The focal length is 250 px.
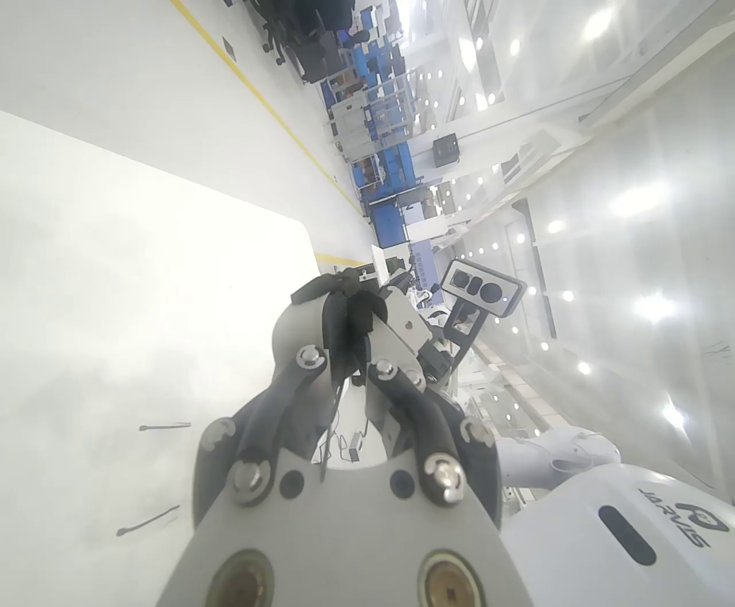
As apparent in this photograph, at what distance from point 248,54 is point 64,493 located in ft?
10.137

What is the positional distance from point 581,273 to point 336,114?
17.476 ft

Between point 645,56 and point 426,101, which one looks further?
point 426,101

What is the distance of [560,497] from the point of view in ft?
1.269

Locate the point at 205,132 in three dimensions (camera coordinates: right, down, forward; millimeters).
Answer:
(-856, -974, 1483)

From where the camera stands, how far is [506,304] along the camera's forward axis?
22.3cm

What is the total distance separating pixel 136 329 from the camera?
0.964 ft

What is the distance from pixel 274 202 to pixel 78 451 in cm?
214.2

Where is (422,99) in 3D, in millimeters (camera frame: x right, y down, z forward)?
(1431, -4161, 5289)

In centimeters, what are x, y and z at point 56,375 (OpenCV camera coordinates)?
(-25.8, 6.4, 22.2)

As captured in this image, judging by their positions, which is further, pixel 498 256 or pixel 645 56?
pixel 498 256

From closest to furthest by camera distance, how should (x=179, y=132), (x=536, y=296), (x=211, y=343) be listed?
(x=211, y=343) < (x=179, y=132) < (x=536, y=296)

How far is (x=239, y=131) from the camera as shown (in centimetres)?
183.0

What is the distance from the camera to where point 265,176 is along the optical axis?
6.684ft

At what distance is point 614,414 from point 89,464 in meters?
6.685

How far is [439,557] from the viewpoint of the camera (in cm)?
4.8

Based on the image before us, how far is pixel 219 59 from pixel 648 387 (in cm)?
655.4

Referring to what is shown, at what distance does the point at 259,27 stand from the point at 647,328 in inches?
247.58

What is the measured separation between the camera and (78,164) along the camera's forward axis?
278mm

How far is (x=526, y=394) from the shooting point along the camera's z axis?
5.669 m

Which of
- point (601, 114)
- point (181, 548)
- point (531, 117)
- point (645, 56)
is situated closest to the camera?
point (181, 548)

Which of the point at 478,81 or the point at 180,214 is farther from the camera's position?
the point at 478,81

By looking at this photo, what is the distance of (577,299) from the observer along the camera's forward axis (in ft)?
15.842
